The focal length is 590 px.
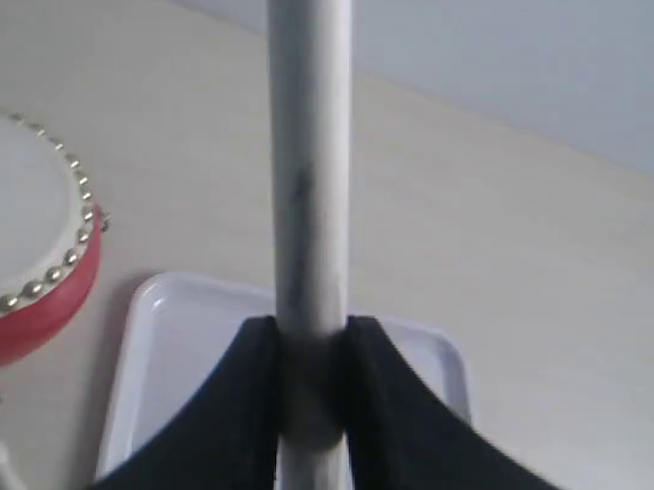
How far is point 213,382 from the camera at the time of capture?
0.090m

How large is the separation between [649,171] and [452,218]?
0.330m

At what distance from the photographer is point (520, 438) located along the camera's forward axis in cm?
47.4

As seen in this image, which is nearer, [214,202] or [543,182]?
[214,202]

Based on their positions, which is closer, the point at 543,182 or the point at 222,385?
the point at 222,385

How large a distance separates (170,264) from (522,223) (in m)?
0.352

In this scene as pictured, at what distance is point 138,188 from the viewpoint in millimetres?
431

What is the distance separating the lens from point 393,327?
0.465 meters

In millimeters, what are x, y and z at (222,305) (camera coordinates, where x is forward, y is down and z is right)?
(414, 42, -73)

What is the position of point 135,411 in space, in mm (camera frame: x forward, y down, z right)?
(360, 99, -114)

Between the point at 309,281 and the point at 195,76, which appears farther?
the point at 195,76

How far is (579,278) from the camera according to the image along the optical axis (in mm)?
591

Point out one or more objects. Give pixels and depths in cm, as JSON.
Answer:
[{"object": "tray", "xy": [162, 339], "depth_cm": 38.7}]

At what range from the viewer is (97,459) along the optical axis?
34.2 centimetres

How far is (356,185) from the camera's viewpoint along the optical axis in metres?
0.524

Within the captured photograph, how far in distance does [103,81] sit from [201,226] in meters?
0.145

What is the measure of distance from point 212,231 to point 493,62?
34.1cm

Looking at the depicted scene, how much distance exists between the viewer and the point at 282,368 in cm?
10.8
